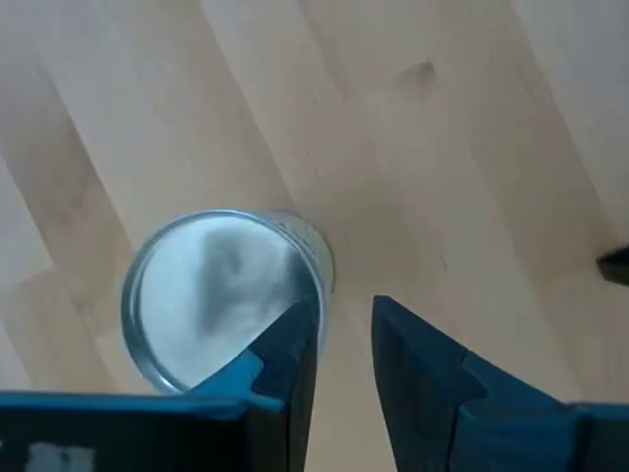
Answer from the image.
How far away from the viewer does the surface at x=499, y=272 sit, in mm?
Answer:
224 mm.
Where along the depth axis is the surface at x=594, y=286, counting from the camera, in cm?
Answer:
22.1 cm.
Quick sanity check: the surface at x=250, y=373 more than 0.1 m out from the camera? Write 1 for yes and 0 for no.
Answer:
0
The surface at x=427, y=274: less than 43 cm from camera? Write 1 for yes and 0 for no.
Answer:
1
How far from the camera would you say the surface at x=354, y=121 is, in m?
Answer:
0.225 m.
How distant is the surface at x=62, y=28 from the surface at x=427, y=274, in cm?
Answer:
24.5 cm.
